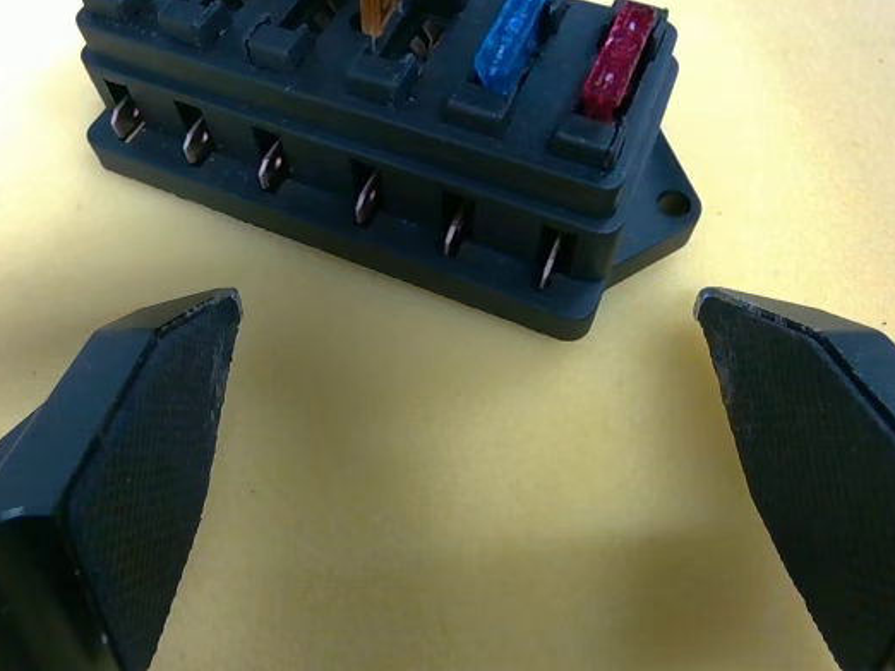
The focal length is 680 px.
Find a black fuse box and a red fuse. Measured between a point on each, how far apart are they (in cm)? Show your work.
Black fuse box: pixel (252, 100), depth ≈ 11.1 cm
Red fuse: pixel (606, 86), depth ≈ 9.4 cm
Gap across the image ≈ 5.3 cm
Depth gap = 11.1 − 9.4 = 1.7 cm
Straight-line distance = √(gap across the image² + depth gap²) = √(5.3² + 1.7²) = 5.6 cm
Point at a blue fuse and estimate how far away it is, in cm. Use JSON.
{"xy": [506, 48], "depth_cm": 9.7}
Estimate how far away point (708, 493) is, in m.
0.097
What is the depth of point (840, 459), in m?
0.069
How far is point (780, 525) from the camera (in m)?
0.079
